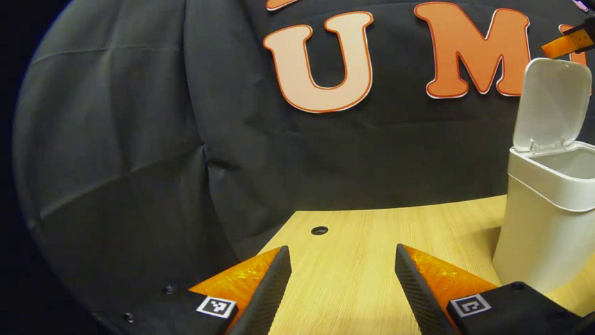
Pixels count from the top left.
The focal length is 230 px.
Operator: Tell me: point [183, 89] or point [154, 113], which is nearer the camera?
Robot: point [154, 113]
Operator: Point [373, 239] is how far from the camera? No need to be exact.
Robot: about 52 centimetres
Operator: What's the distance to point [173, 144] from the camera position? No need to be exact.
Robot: about 57 centimetres
